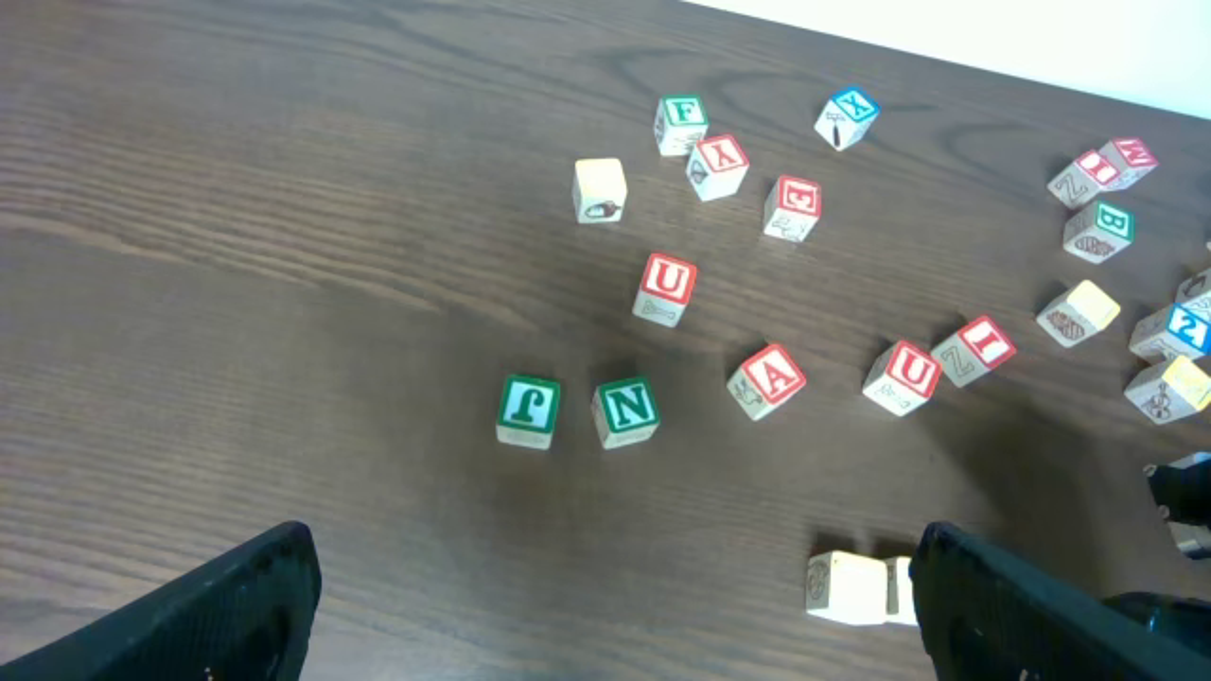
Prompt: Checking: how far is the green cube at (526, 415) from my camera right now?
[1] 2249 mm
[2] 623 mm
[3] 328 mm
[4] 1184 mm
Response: [3] 328 mm

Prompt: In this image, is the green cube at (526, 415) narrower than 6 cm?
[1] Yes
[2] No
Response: [1] Yes

